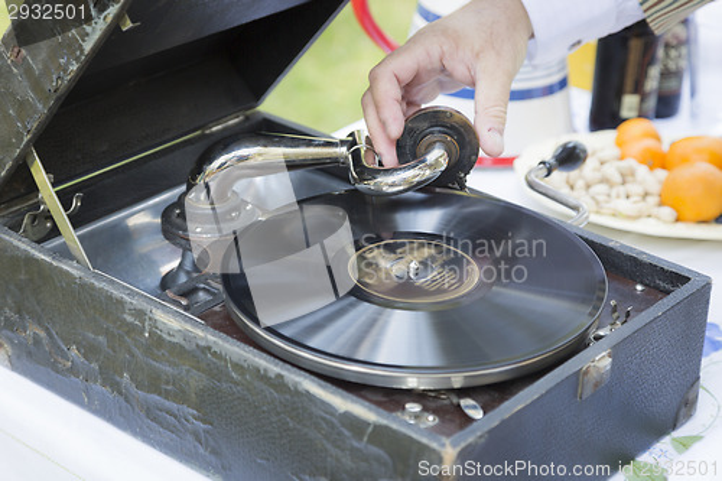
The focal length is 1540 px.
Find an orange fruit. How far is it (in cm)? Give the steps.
Pixel: (636, 130)
Opposite edges: (617, 133), (656, 127)
Size in the image = √((656 - 617)² + (133 - 127)²) = 39 px
Actual size ≈ 3.5 cm
Distance from the camera = focal length · actual size / size in the image = 1540 · 3.5 / 39 = 138.2 cm
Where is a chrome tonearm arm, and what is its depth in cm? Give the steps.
Pixel: (416, 150)
Opposite edges: (191, 174), (477, 148)
Size in the image = √((477 - 191)² + (174 - 148)²) = 287 px
Actual size ≈ 20.9 cm
Distance from the camera = focal length · actual size / size in the image = 1540 · 20.9 / 287 = 112.1 cm
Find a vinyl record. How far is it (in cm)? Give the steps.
Pixel: (413, 289)
Opposite edges: (223, 280), (604, 295)
Size in the image = √((604 - 223)² + (295 - 280)²) = 381 px
Actual size ≈ 25.6 cm
Distance from the camera = focal length · actual size / size in the image = 1540 · 25.6 / 381 = 103.5 cm
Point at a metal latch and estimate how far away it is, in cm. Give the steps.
Pixel: (595, 374)
Opposite edges: (579, 399), (611, 351)
Size in the image = √((611 - 579)² + (399 - 351)²) = 58 px
Actual size ≈ 3.5 cm
Distance from the camera = focal length · actual size / size in the image = 1540 · 3.5 / 58 = 92.9 cm
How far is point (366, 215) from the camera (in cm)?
113.6
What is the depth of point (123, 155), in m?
1.241
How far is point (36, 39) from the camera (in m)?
1.012
